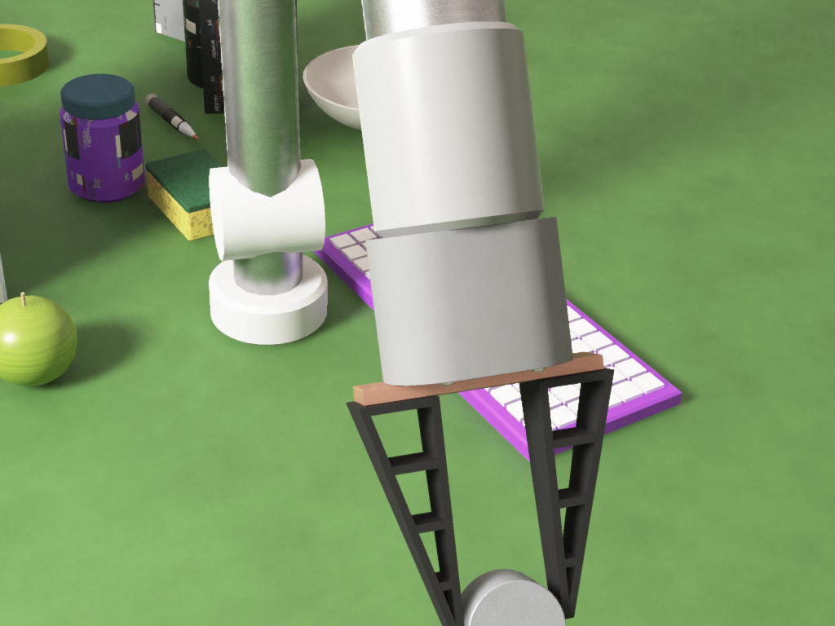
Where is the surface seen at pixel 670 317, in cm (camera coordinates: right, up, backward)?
(19.6, -0.3, -106.9)

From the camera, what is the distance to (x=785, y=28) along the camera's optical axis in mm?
1550

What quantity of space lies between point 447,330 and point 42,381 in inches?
21.33

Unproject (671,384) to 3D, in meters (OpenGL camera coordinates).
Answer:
(0.179, -0.050, -0.975)

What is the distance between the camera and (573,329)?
1.02m

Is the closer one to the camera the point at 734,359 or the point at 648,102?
the point at 734,359

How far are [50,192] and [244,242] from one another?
29.6cm

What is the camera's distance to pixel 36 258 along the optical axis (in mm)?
1101

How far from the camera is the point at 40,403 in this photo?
0.95m

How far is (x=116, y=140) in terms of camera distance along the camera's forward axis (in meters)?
1.14

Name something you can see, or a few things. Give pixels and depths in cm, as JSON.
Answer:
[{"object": "jar", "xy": [102, 138], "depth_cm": 113.5}]

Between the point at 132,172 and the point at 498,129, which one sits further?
the point at 132,172

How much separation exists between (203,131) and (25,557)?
1.834 ft

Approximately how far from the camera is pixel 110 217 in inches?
45.59

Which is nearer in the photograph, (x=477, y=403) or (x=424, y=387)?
(x=424, y=387)

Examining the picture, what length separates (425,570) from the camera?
19.66 inches

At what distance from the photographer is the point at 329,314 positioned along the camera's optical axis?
1.05m

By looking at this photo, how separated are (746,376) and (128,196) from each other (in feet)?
1.76
